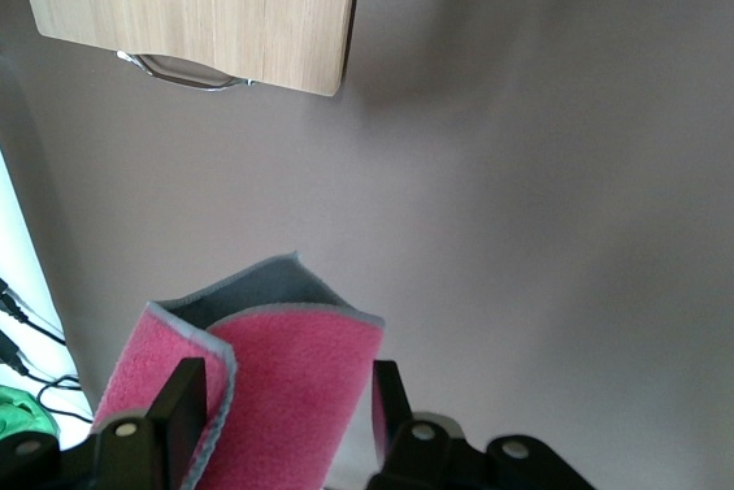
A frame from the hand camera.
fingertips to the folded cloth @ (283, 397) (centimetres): 0.5
